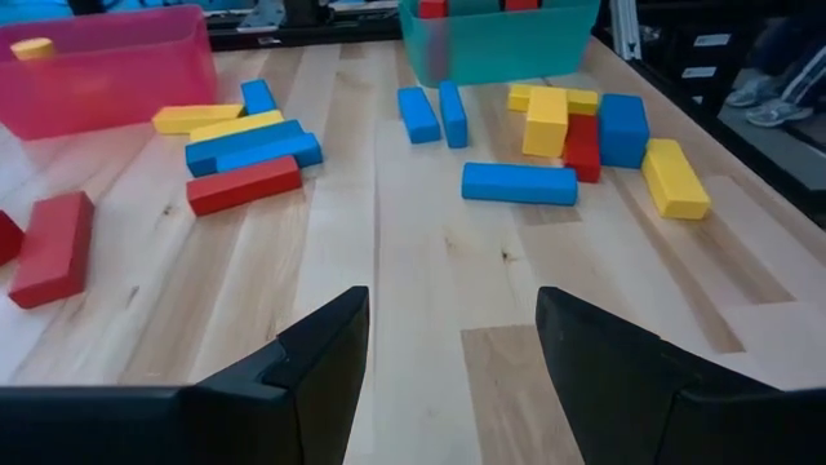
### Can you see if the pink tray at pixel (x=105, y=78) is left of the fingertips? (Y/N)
Y

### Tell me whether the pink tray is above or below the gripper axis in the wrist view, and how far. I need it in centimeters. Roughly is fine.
up by 6 centimeters

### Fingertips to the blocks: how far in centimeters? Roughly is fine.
~18 centimeters

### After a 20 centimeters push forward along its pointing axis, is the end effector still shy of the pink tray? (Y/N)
Y

